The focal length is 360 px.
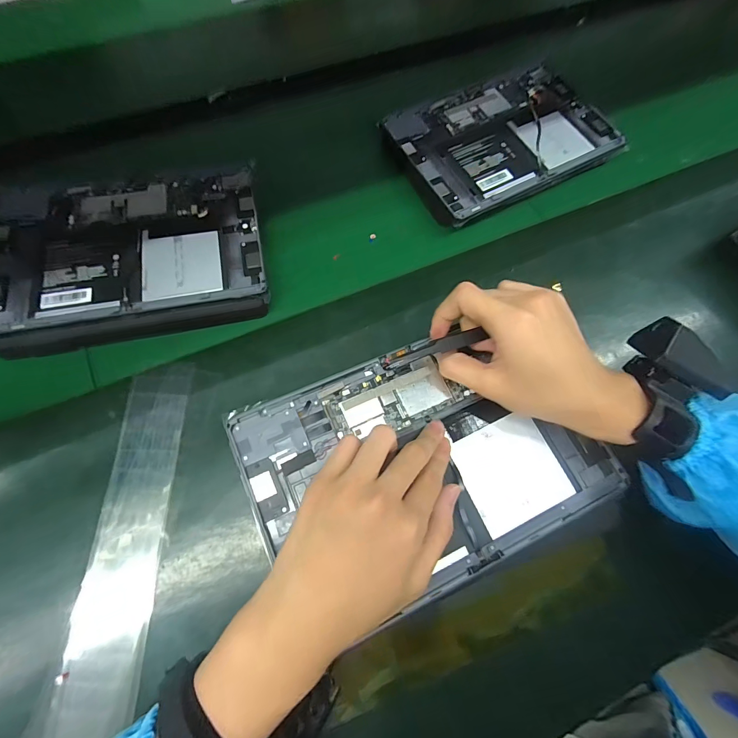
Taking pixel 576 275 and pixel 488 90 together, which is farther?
pixel 488 90

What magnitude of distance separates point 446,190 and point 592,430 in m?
0.291

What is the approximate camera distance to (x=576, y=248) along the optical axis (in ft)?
1.321

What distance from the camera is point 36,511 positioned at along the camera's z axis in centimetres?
28.7

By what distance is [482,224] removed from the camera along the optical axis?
0.406 metres

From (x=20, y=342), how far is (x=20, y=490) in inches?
5.16

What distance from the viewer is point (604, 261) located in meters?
0.400

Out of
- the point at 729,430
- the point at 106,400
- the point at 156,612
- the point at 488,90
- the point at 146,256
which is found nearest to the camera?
the point at 729,430

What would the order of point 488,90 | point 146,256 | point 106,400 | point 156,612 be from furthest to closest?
point 488,90, point 146,256, point 106,400, point 156,612

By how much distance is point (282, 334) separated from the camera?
0.345 metres

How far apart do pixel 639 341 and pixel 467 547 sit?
18.9cm

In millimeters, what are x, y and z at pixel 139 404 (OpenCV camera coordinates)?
(-201, 31, 318)

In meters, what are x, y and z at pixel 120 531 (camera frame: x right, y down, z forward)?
(-0.196, 0.128, 0.287)

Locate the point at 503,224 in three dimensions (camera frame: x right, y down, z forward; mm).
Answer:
(154, -165, 416)

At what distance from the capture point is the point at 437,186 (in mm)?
404

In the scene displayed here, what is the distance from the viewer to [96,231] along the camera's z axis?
367 mm

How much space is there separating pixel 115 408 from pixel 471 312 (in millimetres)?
309

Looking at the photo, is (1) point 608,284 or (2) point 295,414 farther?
(1) point 608,284

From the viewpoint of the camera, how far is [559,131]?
1.484 feet

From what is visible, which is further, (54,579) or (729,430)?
(54,579)

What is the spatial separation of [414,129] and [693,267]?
1.171 ft

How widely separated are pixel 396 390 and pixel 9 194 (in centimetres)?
46.4

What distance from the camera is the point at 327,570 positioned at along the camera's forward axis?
0.193 metres
